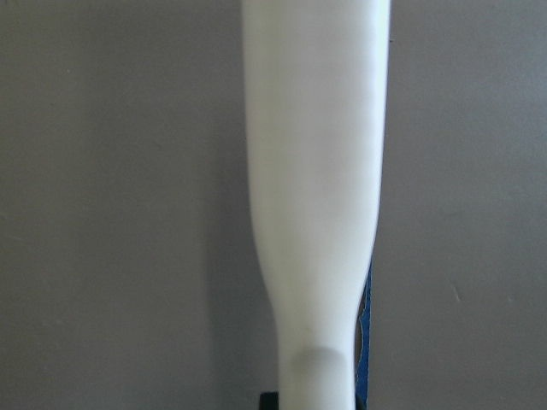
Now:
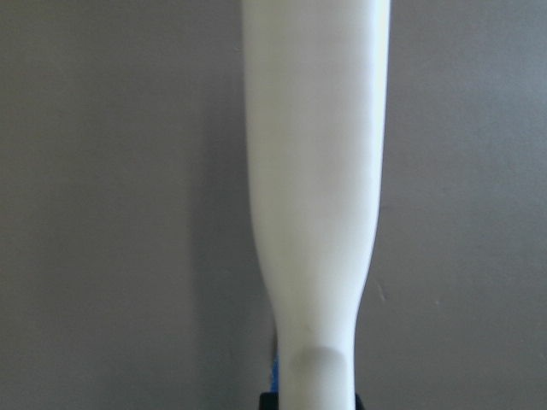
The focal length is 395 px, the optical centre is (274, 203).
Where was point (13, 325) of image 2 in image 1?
[122, 337]
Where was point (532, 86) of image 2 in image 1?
out of view
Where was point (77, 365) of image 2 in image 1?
[179, 370]
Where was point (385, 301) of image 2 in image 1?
[459, 301]
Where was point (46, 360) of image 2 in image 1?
[152, 367]
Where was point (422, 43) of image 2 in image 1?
[484, 59]
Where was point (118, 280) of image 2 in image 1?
[214, 292]
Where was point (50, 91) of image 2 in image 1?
[151, 128]
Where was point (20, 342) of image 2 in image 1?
[128, 351]
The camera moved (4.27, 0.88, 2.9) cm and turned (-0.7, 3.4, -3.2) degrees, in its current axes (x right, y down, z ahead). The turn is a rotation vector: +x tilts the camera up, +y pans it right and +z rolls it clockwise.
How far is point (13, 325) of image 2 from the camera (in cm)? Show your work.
Match in image 1: (122, 337)
Lens distortion: small
Corrected for the turn = (122, 337) rotated by (0.7, -3.4, 3.2) degrees = (88, 325)
Shift in x = 88 − 13 = 75 px
Pixels from centre = 88 − 274 = -186 px
Depth = (focal length × move right − pixels from centre × move ahead) ÷ shift = (395 × 4.27 − (-186) × 2.9) ÷ 75 = (1686.65 − (-539.4)) ÷ 75 = 2226.05 ÷ 75 = 29.7 cm
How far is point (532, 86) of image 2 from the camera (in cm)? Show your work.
Match in image 1: out of view, so can't triangulate
Depth ≈ 29.0 cm
